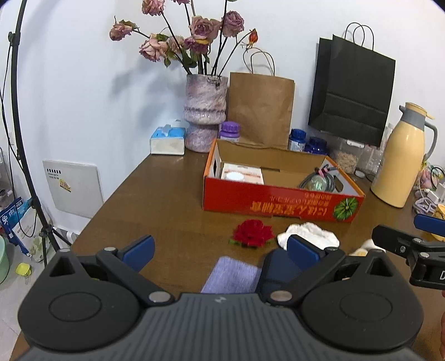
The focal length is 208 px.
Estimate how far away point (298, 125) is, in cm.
67.7
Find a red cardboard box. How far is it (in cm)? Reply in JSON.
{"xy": [278, 205], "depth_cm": 36.3}
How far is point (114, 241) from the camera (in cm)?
28.3
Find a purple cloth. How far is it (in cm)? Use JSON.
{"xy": [230, 274], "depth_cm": 25.3}
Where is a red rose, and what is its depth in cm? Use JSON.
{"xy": [252, 236], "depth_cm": 29.1}
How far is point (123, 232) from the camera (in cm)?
30.5
